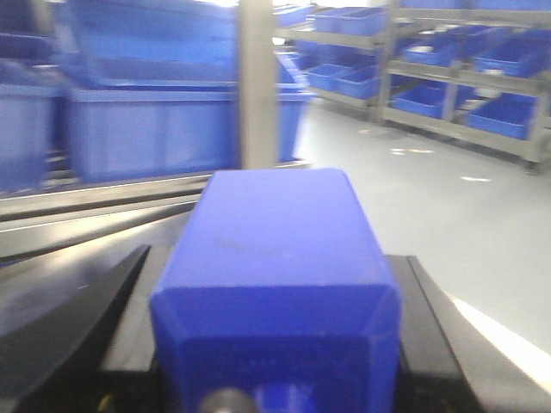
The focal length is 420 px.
Input: Report the depth value at the spot at pixel 214,360.
Output: 2.8 inches.
Input: Report the depth value at the spot at pixel 124,107.
Output: 26.8 inches.
Input: Report the depth value at the spot at pixel 20,255.
Output: 24.3 inches.
Input: Report the depth value at the spot at pixel 492,355.
Output: 2.9 inches.
Input: Report the depth value at the spot at pixel 14,183.
Output: 25.2 inches.
Input: Report the depth value at the spot at pixel 195,258.
Output: 3.1 inches.
